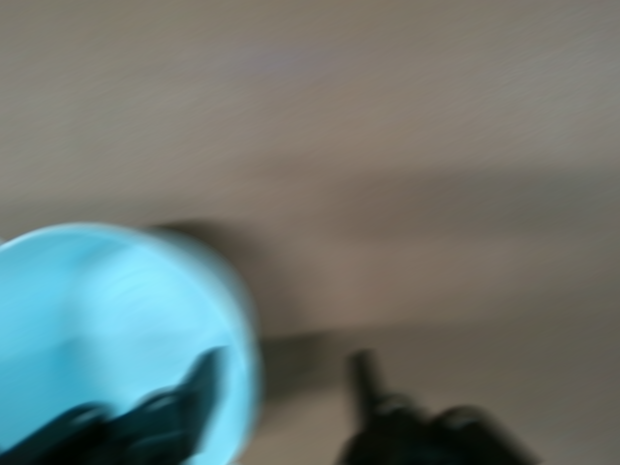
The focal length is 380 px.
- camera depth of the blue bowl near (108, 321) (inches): 7.1
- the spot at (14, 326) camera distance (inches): 6.2
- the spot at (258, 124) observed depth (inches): 6.4
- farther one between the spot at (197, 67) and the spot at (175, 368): spot at (175, 368)
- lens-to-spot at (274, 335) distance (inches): 7.2
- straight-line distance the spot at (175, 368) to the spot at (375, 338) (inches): 3.9
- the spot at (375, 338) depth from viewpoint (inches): 7.1
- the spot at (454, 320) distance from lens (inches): 6.9
